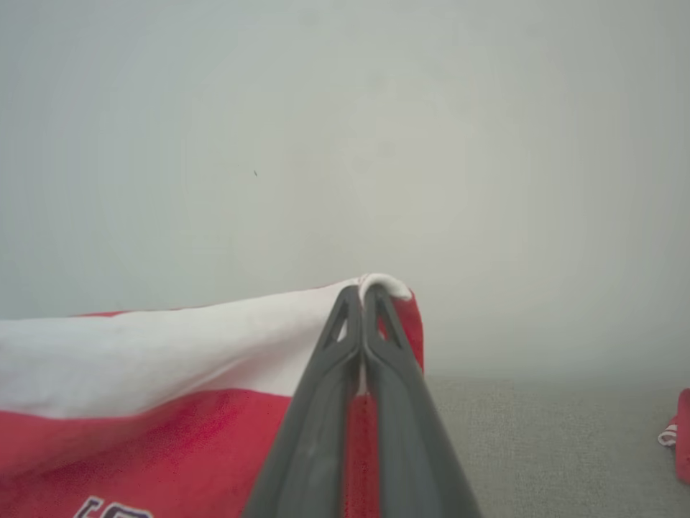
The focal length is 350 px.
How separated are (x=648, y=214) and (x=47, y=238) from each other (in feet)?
3.44

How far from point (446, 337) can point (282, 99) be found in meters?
0.41

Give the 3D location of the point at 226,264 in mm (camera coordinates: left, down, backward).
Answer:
(199, 9, -612)

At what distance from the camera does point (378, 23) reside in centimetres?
43.7

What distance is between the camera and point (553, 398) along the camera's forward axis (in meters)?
0.33

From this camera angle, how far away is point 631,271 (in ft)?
1.30

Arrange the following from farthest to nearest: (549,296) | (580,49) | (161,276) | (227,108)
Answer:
1. (161,276)
2. (227,108)
3. (549,296)
4. (580,49)

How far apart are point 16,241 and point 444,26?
96.3 centimetres

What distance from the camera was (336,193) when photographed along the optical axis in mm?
509

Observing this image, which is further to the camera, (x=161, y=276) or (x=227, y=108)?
(x=161, y=276)

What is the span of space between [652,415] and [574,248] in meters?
0.21

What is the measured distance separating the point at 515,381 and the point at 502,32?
448 mm

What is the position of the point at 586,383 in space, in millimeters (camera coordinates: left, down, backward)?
(-336, 173, -445)

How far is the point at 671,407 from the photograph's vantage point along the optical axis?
0.29 meters

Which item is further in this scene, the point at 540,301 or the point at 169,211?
the point at 169,211

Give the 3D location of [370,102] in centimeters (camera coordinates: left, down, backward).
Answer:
(-3.3, -20.0, -46.3)

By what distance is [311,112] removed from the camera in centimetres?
49.4

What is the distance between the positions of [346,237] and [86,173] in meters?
0.51

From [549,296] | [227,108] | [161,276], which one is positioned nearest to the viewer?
[549,296]

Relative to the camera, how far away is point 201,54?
533 millimetres

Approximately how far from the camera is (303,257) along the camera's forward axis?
21.88 inches

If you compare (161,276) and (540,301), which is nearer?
(540,301)

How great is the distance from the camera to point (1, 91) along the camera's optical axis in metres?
0.65
